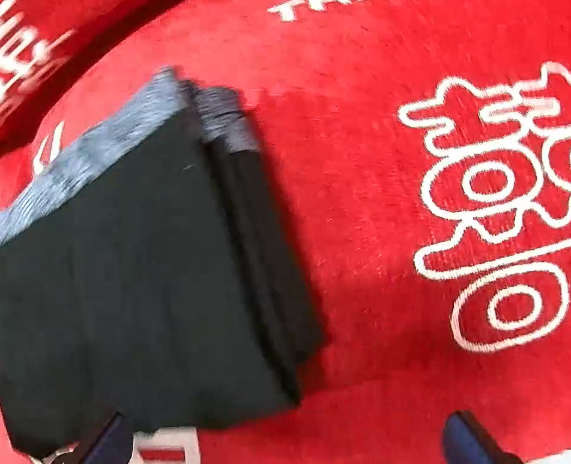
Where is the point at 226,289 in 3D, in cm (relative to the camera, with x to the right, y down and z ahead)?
(-2.6, 2.5, 15.9)

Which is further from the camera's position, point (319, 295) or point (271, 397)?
point (319, 295)

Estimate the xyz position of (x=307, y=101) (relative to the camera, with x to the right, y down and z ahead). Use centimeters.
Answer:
(1.5, -9.1, 24.3)

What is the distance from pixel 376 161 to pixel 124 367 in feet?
0.61

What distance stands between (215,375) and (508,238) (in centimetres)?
17.6

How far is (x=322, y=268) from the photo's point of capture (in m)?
0.21

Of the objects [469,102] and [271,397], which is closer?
[271,397]

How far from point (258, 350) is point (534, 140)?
206 mm

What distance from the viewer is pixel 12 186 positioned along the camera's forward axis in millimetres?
399

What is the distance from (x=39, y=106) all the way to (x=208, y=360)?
427 millimetres

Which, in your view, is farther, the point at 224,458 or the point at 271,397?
the point at 224,458

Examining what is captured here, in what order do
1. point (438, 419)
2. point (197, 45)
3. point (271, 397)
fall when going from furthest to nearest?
point (197, 45), point (438, 419), point (271, 397)

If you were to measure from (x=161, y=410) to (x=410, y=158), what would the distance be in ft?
0.66

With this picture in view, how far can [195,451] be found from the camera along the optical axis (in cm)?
23.0

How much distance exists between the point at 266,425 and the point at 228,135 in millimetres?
179

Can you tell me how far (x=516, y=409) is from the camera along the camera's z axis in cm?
17.8

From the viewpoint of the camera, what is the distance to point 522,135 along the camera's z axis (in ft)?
0.63

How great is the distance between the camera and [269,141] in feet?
0.80

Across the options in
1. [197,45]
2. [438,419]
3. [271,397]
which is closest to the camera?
[271,397]

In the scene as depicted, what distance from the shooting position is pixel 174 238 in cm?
17.0

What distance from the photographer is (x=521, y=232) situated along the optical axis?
185mm

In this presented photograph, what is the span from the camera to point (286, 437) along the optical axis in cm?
21.4

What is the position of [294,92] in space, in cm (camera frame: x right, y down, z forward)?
(0.6, -9.9, 24.9)
